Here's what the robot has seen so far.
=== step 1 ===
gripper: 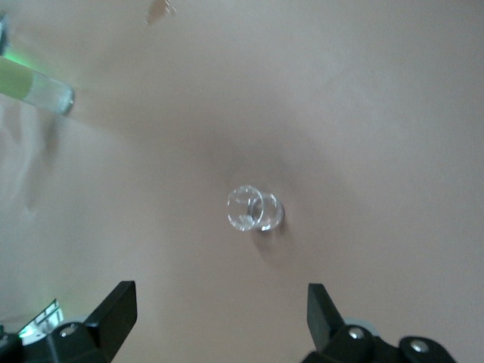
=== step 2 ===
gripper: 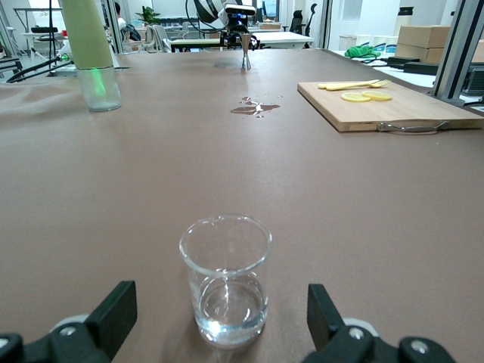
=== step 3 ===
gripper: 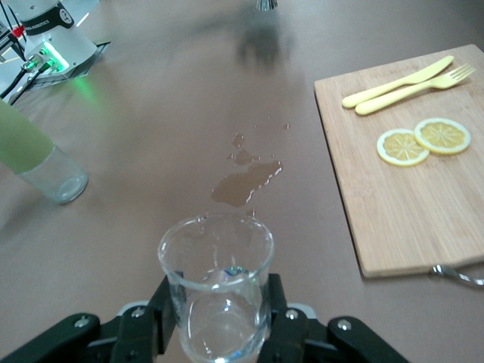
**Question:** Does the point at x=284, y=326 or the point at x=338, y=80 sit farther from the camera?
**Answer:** point at x=338, y=80

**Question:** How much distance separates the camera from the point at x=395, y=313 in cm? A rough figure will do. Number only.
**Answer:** 27

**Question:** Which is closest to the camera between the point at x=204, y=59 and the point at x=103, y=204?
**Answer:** point at x=103, y=204

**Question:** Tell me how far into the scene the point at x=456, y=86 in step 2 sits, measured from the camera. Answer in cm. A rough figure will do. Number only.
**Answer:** 59

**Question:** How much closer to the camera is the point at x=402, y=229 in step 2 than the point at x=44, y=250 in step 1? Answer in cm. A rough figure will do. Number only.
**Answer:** 37

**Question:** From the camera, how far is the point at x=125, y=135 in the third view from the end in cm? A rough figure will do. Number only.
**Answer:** 55

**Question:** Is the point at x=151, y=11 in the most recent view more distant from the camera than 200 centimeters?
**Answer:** no

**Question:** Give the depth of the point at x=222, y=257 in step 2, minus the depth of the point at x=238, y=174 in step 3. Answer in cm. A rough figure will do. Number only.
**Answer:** -20

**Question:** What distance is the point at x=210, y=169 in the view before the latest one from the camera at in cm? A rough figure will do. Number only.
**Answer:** 36

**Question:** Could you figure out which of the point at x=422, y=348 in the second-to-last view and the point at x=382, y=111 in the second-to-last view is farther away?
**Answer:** point at x=382, y=111 in the second-to-last view

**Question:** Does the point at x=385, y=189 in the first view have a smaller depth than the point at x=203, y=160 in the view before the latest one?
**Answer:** yes

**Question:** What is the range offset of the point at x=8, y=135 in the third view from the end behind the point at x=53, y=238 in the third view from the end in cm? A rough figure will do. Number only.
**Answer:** 20

